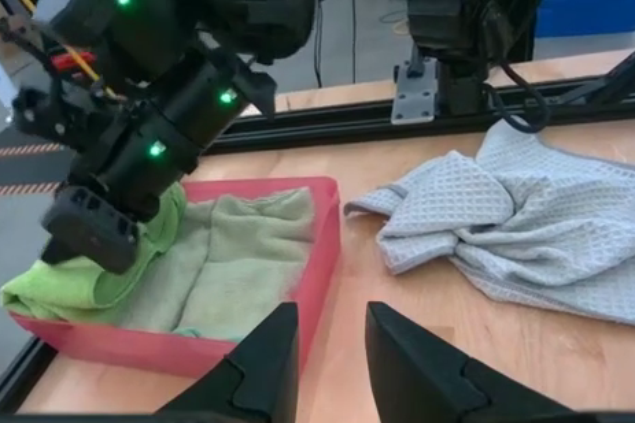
If the hand sits mid-frame, which side of it, left or right, has more room to spare because of the red tray at [172, 353]?
Answer: Right.
With sorted(objs, key=lambda o: -o.x), would the red tray at [172, 353] appear before or after a detection at the image's centre column?
Answer: After.
If the hand sits mid-frame, which side of it, right or left, has more room to spare because of the green towel at [74, 292]?
Answer: Right.
